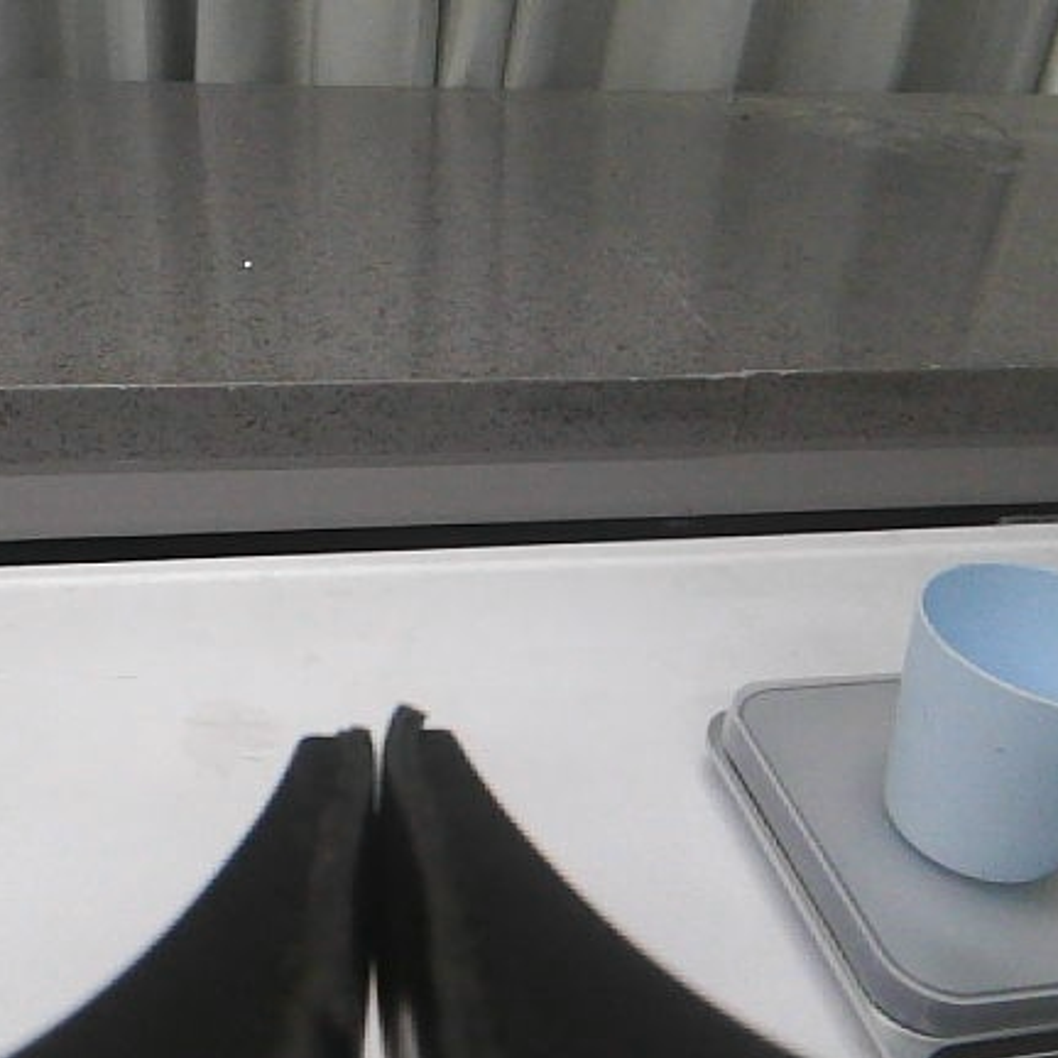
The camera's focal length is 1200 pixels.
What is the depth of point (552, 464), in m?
0.597
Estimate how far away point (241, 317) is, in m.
0.607
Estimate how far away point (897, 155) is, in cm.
93.0
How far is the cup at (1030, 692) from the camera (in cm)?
37.8
